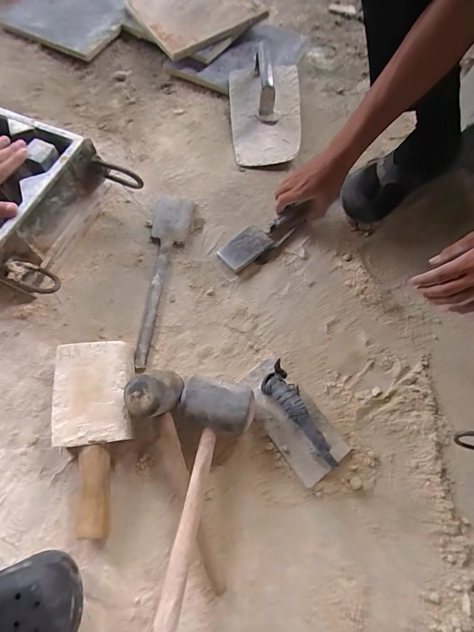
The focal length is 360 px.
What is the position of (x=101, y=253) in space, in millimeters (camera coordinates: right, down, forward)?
(-241, -110, 629)

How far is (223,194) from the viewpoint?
0.696 meters

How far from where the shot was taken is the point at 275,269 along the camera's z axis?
25.47 inches

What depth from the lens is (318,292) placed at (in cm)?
64.2

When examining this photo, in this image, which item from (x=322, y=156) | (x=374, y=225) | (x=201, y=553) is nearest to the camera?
(x=201, y=553)

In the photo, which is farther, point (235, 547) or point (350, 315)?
point (350, 315)

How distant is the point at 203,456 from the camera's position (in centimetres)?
49.0

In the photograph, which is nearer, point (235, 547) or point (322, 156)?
point (235, 547)

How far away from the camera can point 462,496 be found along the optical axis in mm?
544

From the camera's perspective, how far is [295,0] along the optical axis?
3.190 ft

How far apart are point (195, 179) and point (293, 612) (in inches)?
27.79

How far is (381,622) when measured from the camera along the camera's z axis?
1.607 feet

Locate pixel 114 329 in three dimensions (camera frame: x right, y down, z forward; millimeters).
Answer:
(-200, 21, 585)

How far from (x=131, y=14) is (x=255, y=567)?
1128 mm

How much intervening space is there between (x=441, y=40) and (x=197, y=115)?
0.460 meters

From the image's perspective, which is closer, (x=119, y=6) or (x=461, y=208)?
(x=461, y=208)

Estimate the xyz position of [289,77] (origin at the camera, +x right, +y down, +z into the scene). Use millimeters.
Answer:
(112, -511, 759)

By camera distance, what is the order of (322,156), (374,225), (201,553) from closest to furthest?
(201,553)
(322,156)
(374,225)

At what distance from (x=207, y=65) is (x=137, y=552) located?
93.4cm

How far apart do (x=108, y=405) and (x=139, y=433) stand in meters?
0.072

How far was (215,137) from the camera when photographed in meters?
0.741

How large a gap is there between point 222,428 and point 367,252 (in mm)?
411

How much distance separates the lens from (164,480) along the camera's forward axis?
0.521m
